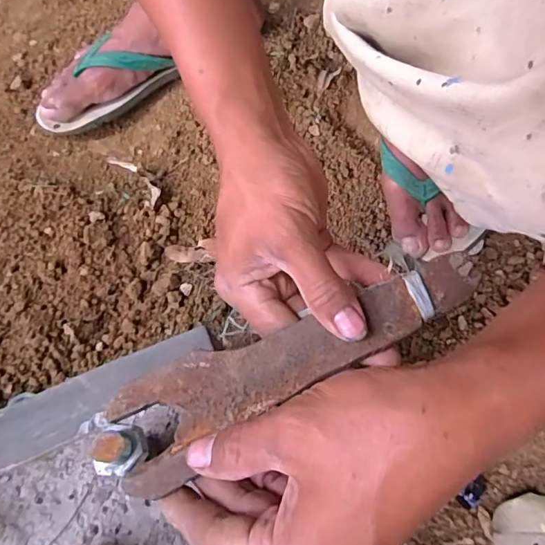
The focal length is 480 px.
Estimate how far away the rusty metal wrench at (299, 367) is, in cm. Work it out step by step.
Edge pixels: (122, 482), (470, 257)
Real size across the view ~ 22.1 cm
Size in the image = sqrt((470 - 122)**2 + (482 - 257)**2) = 414 px
Distance from the camera = focal length * real size / size in the image = 480 * 22.1 / 414 = 25.6 cm
